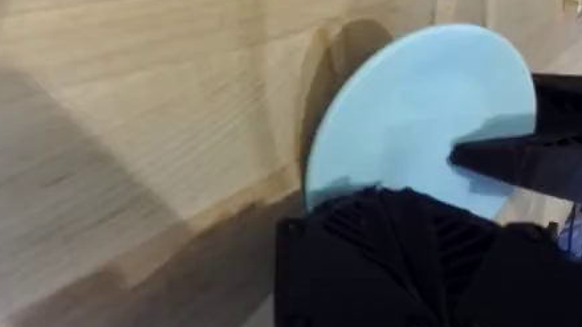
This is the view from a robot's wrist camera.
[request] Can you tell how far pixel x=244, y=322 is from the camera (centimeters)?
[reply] 17.2 cm
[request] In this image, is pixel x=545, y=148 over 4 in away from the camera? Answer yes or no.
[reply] yes
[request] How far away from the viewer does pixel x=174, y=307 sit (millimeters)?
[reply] 143 mm
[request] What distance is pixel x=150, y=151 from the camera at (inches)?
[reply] 5.1 in
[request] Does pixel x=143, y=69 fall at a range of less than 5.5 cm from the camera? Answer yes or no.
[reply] no
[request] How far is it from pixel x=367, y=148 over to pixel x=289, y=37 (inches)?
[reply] 2.1 in
